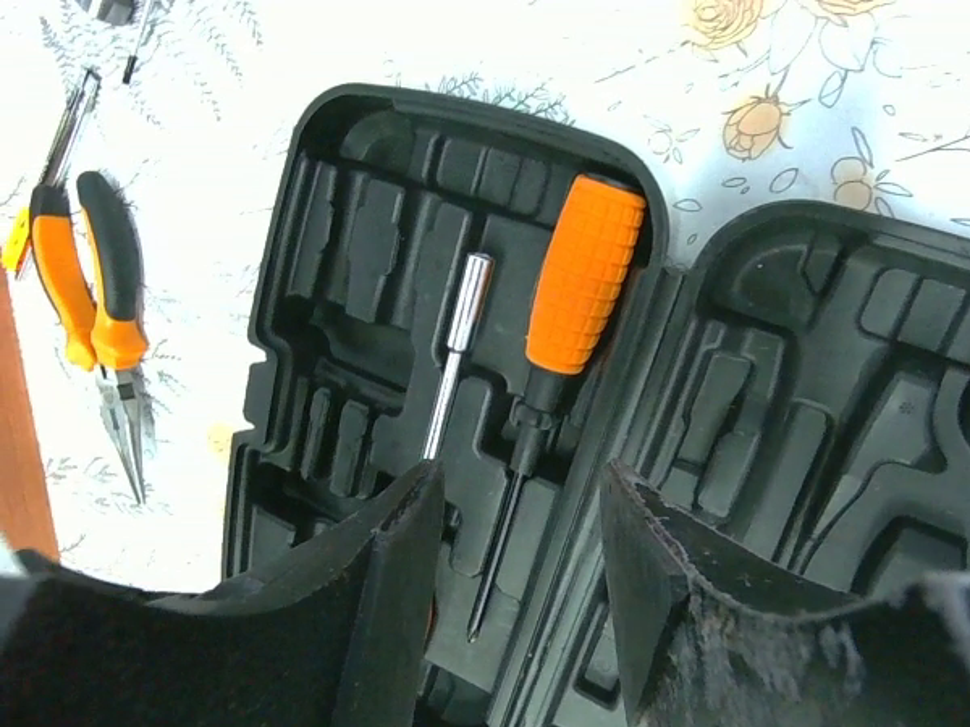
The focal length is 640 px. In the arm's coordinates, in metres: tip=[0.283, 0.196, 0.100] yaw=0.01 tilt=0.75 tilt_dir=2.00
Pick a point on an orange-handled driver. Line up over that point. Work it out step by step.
Orange-handled driver: at (602, 214)
Going straight down, the gripper lands at: (597, 411)
Offset right in the image ≈ 0.003 m
Offset up in the image ≈ 0.064 m
Image right, in the arm's axes = (cos(yaw), sin(yaw)) = (cos(0.01), sin(0.01)) = (1.000, 0.010)
Image up, in the arm's axes = (-sin(yaw), cos(yaw)) = (-0.010, 1.000)
Move = offset right × image right + offset up × image up = 0.003 × (1.000, 0.010) + 0.064 × (-0.010, 1.000) = (0.002, 0.064) m
New position = tip + move = (0.283, 0.196) + (0.002, 0.064) = (0.285, 0.260) m
Distance to move = √(0.002² + 0.064²) = 0.064 m
Lined up before moving (within 0.02 m)? 0.064 ≥ 0.02, so no
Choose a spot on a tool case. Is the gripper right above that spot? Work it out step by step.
Tool case: at (820, 388)
Going straight down, the gripper lands at: (597, 411)
Offset right in the image ≈ 0.068 m
Offset up in the image ≈ 0.010 m
Image right, in the arm's axes = (cos(yaw), sin(yaw)) = (cos(0.01), sin(0.01)) = (1.000, 0.010)
Image up, in the arm's axes = (-sin(yaw), cos(yaw)) = (-0.010, 1.000)
Move = offset right × image right + offset up × image up = 0.068 × (1.000, 0.010) + 0.010 × (-0.010, 1.000) = (0.068, 0.011) m
New position = tip + move = (0.283, 0.196) + (0.068, 0.011) = (0.351, 0.207) m
Distance to move = √(0.068² + 0.011²) = 0.069 m
Lined up (within 0.02 m)? 0.069 ≥ 0.02, so no
